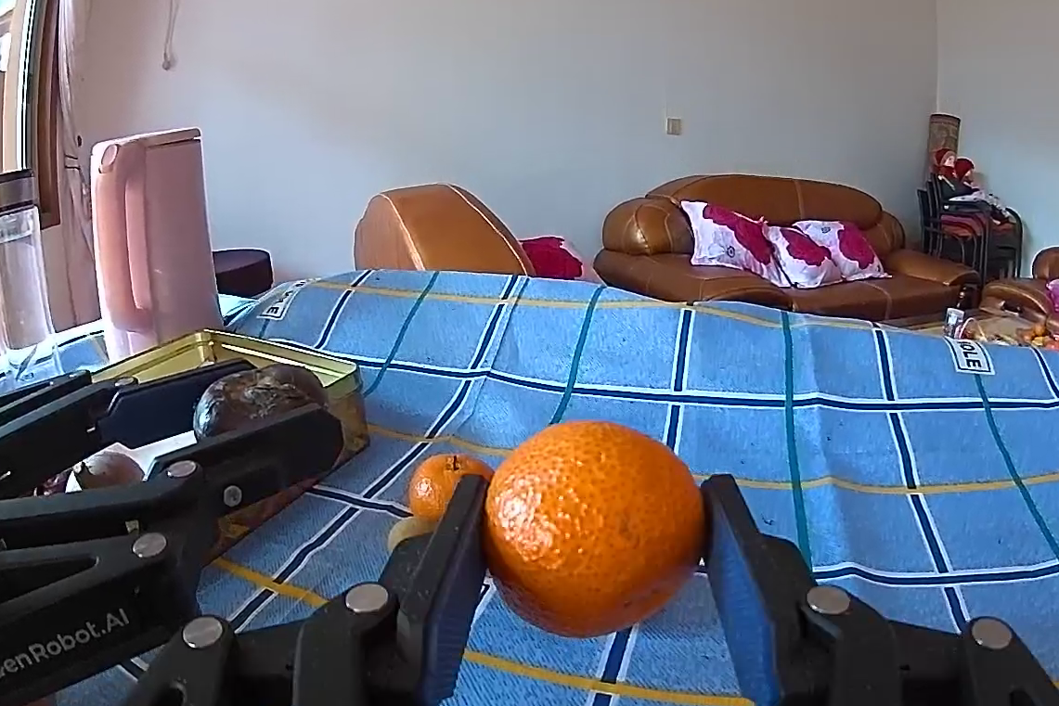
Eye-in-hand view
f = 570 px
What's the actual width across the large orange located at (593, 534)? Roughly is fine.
4 cm
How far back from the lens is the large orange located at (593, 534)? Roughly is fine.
9 cm
